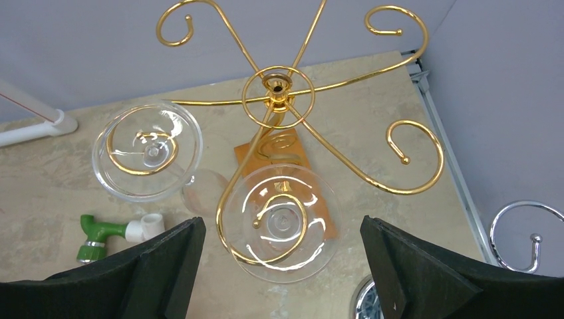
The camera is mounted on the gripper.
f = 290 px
<question>Under 1.7 inches from the camera, pixel x=467, y=264?</question>
<answer>No</answer>
<question>Under 30 inches from the camera, pixel x=498, y=229?</question>
<answer>Yes</answer>
<question>Under 50 inches from the camera, pixel x=237, y=298?</question>
<answer>Yes</answer>
<question>Under 40 inches from the camera, pixel x=231, y=153?</question>
<answer>Yes</answer>
